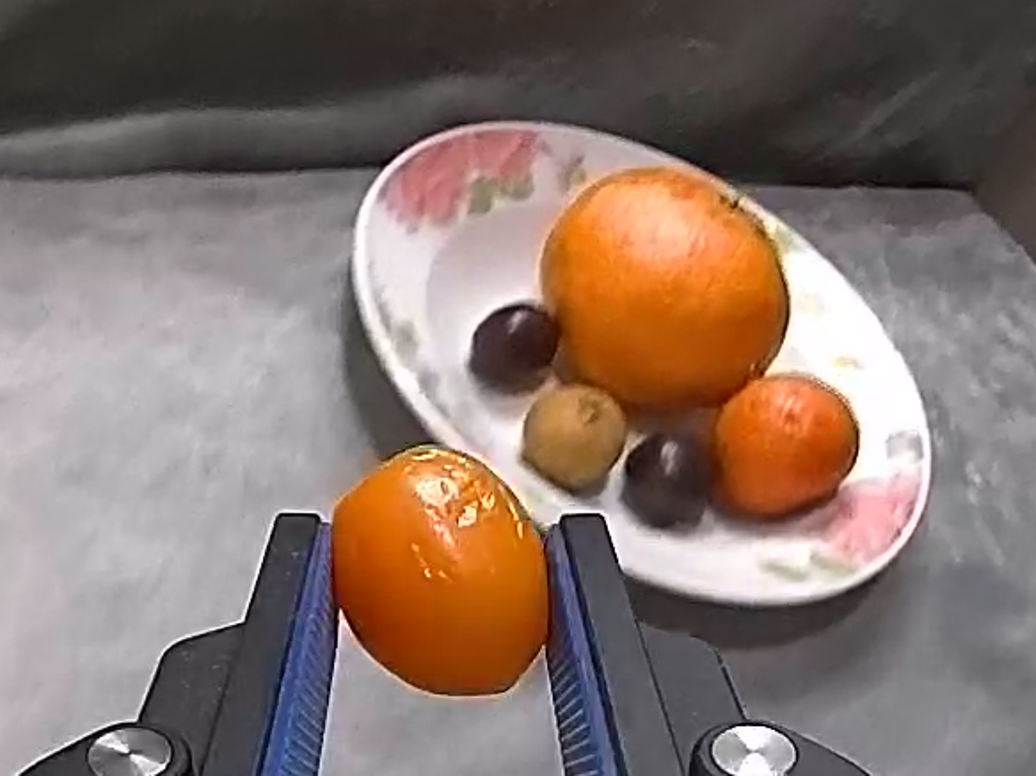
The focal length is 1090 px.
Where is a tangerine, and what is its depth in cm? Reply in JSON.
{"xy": [443, 569], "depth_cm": 10.9}
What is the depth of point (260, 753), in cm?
7.9
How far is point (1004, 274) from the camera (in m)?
0.458
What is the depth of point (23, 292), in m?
0.266
